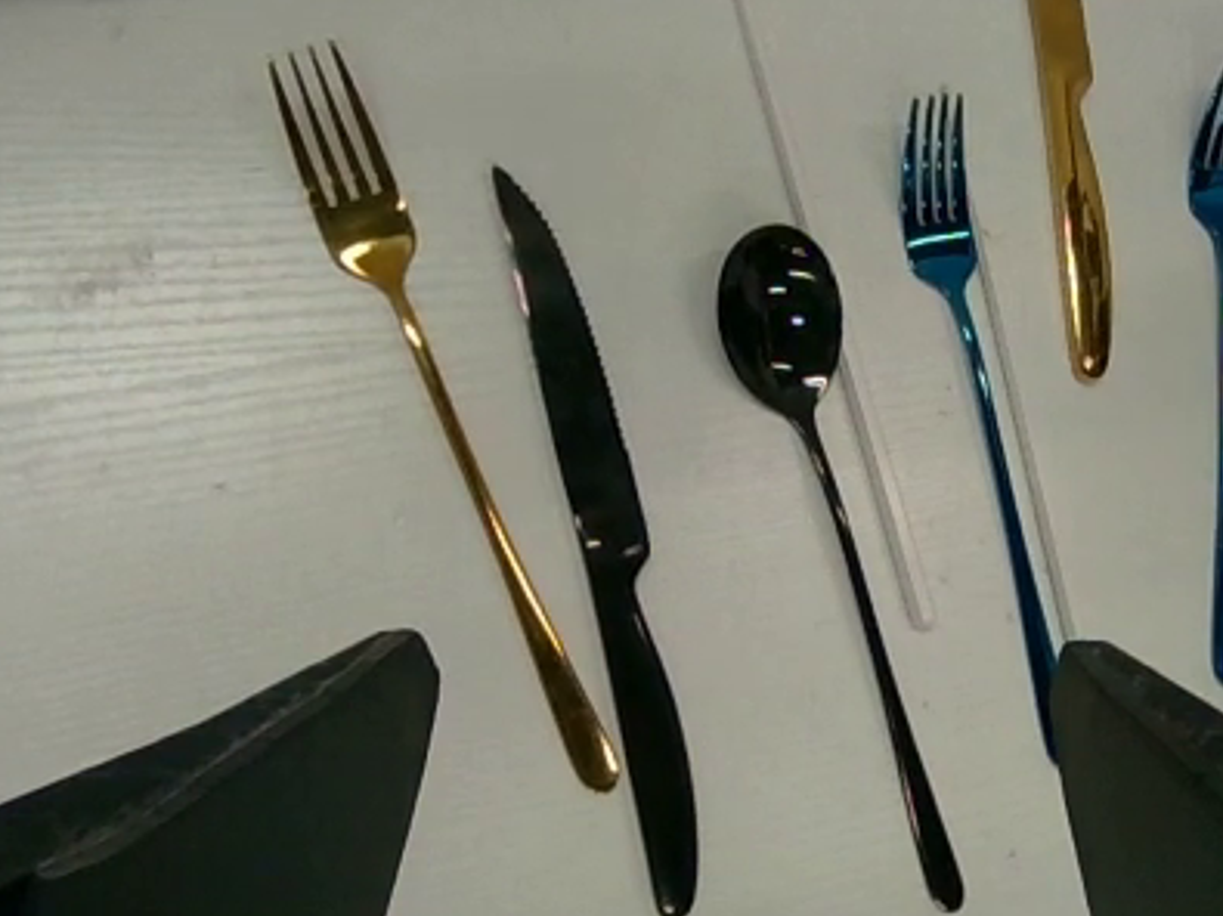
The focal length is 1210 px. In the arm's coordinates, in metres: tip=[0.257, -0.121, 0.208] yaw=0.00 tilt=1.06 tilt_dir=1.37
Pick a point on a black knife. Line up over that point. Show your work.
Black knife: pixel (596, 465)
Spot straight below the gripper: (527, 674)
Gap right in the image ≈ 0.017 m
Gap up in the image ≈ 0.058 m
Image right, in the arm's axes = (cos(yaw), sin(yaw)) = (cos(0.00), sin(0.00)) = (1.000, 0.000)
Image up, in the arm's axes = (-sin(yaw), cos(yaw)) = (0.000, 1.000)
Move = gap right · image right + gap up · image up = 0.017 · (1.000, 0.000) + 0.058 · (0.000, 1.000) = (0.017, 0.058) m
New position = tip + move = (0.257, -0.121) + (0.017, 0.058) = (0.274, -0.063) m
Length of the move = √(0.017² + 0.058²) = 0.060 m
Lined up to begin with (within 0.02 m)? 0.060 ≥ 0.02, so no
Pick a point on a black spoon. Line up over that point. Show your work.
Black spoon: pixel (775, 289)
Spot straight below the gripper: (527, 674)
Gap right in the image ≈ 0.061 m
Gap up in the image ≈ 0.108 m
Image right, in the arm's axes = (cos(yaw), sin(yaw)) = (cos(0.00), sin(0.00)) = (1.000, 0.000)
Image up, in the arm's axes = (-sin(yaw), cos(yaw)) = (0.000, 1.000)
Move = gap right · image right + gap up · image up = 0.061 · (1.000, 0.000) + 0.108 · (0.000, 1.000) = (0.061, 0.108) m
New position = tip + move = (0.257, -0.121) + (0.061, 0.108) = (0.318, -0.013) m
Length of the move = √(0.061² + 0.108²) = 0.124 m
Lined up to begin with (within 0.02 m)? 0.124 ≥ 0.02, so no
